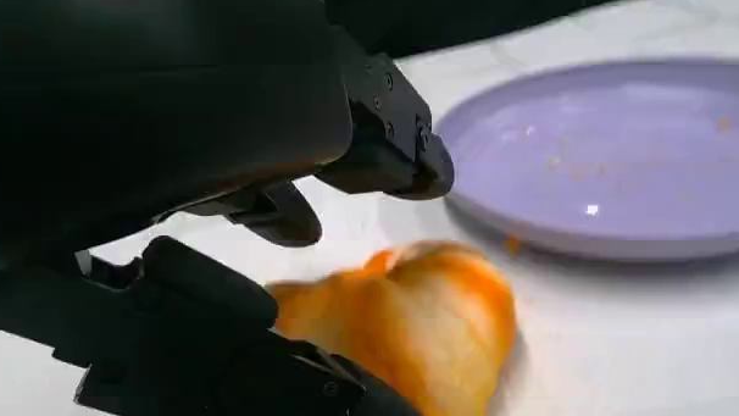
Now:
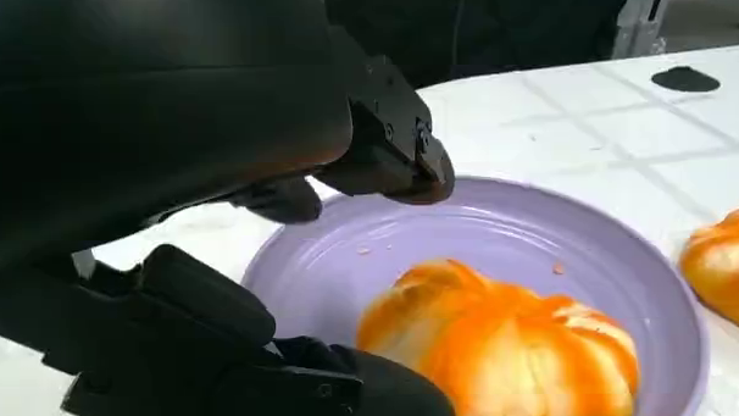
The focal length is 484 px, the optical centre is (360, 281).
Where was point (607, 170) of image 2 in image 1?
out of view
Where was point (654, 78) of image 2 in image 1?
out of view
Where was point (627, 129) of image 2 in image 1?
out of view
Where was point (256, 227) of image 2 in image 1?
hidden
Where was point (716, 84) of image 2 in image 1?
out of view
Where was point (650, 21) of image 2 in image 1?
out of view
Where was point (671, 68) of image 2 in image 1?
out of view
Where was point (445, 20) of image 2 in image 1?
out of view
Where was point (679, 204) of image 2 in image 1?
out of view
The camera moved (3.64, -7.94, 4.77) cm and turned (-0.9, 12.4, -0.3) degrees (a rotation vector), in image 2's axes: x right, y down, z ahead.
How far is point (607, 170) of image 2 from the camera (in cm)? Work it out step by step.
Same point in image 1: out of view, so can't triangulate
Depth: about 35.0 cm
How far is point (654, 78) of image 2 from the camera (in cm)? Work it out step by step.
Same point in image 1: out of view, so can't triangulate
Depth: about 49.1 cm
